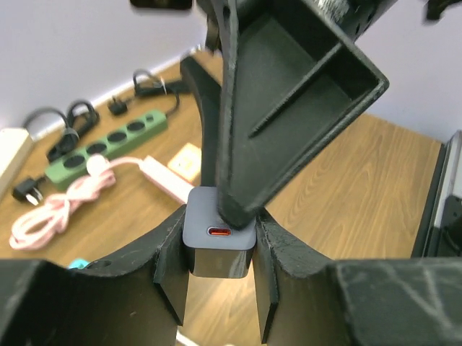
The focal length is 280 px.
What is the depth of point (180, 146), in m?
0.58
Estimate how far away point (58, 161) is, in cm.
50.8
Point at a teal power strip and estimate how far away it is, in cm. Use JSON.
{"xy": [68, 169], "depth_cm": 48.6}
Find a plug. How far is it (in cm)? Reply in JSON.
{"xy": [26, 190], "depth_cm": 45.1}
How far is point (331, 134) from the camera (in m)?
0.11
